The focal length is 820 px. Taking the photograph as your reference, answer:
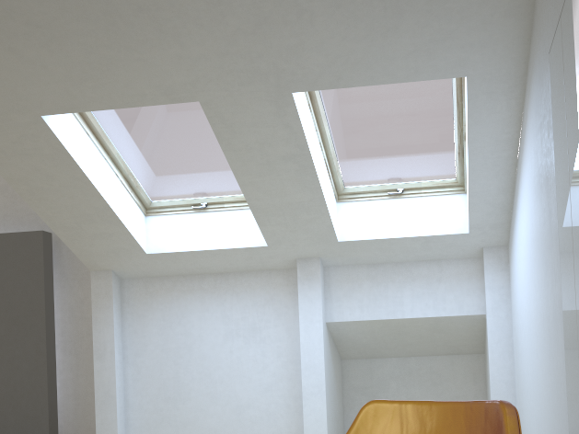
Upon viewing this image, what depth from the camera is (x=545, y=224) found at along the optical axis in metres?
4.26

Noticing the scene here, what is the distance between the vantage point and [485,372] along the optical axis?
745 cm

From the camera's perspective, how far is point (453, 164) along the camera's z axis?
6.36 m

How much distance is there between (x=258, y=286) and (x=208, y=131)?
5.27ft

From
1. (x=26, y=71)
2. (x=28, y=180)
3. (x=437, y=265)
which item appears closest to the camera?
(x=26, y=71)

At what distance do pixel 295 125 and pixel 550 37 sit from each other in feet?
6.47

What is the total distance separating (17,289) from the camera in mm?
8207

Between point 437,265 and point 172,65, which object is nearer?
point 172,65

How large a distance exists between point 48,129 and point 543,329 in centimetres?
340

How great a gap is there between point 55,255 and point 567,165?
20.5 ft

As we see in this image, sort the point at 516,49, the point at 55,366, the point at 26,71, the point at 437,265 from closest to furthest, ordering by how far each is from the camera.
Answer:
1. the point at 516,49
2. the point at 26,71
3. the point at 437,265
4. the point at 55,366

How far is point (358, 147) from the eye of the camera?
6.23 m

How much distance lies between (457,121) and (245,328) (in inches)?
102

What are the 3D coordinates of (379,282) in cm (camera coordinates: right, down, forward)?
(77, 56, 695)

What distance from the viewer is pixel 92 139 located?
20.2 feet

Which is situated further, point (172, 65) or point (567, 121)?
point (172, 65)

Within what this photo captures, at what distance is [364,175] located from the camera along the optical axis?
654 cm

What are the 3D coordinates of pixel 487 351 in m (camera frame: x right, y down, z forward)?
(1.67, 1.13, 6.75)

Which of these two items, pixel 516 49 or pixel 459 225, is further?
pixel 459 225

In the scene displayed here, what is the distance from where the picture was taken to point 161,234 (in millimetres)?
7002

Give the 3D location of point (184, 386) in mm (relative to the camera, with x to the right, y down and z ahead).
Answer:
(-931, 1496, 7153)

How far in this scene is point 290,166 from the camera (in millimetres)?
5810

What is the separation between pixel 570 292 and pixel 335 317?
3669 millimetres
